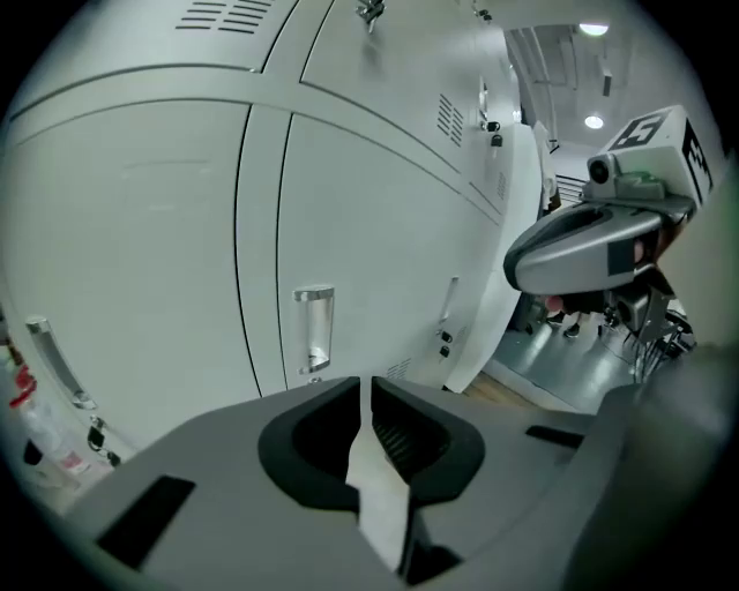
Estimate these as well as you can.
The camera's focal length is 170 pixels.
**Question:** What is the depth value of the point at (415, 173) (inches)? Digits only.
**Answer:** 7.6

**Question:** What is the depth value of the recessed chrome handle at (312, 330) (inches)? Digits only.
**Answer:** 7.5

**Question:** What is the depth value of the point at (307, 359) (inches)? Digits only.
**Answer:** 7.9

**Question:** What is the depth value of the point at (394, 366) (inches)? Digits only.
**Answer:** 13.5

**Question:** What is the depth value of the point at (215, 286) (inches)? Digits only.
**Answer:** 4.6

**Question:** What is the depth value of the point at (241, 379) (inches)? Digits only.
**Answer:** 6.1

